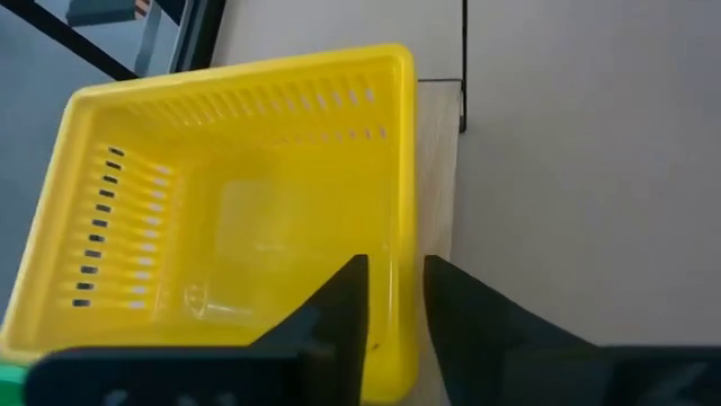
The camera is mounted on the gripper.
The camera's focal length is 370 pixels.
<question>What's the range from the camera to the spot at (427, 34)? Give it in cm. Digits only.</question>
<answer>24.6</answer>
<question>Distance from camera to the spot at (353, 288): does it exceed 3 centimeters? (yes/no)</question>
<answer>yes</answer>
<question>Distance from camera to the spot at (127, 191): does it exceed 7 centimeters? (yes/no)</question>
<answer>yes</answer>
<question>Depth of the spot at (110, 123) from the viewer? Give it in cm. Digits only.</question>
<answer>17.5</answer>
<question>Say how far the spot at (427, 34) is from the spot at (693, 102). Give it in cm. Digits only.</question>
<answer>15.6</answer>
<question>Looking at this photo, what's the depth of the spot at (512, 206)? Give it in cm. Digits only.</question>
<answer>20.5</answer>
